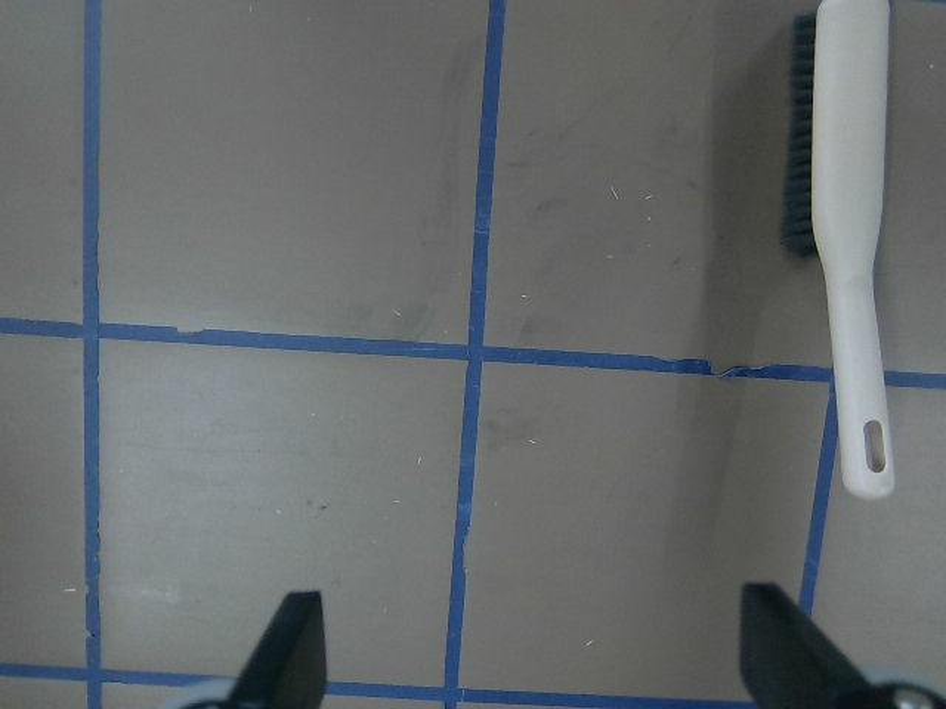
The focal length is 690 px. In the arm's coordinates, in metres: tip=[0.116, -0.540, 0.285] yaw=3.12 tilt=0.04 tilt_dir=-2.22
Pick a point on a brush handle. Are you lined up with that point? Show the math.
Brush handle: at (855, 343)
Where the gripper would land: (488, 415)
Gap right in the image ≈ 0.200 m
Gap up in the image ≈ 0.045 m
Image right, in the arm's axes = (cos(yaw), sin(yaw)) = (cos(3.12), sin(3.12)) = (-1.000, 0.022)
Image up, in the arm's axes = (-sin(yaw), cos(yaw)) = (-0.022, -1.000)
Move = gap right × image right + gap up × image up = 0.200 × (-1.000, 0.022) + 0.045 × (-0.022, -1.000) = (-0.201, -0.041) m
Target = tip + move = (0.116, -0.540) + (-0.201, -0.041) = (-0.085, -0.581) m
Distance to move = √((-0.201)² + (-0.041)²) = 0.205 m
Lined up (within 0.02 m)? 0.205 ≥ 0.02, so no
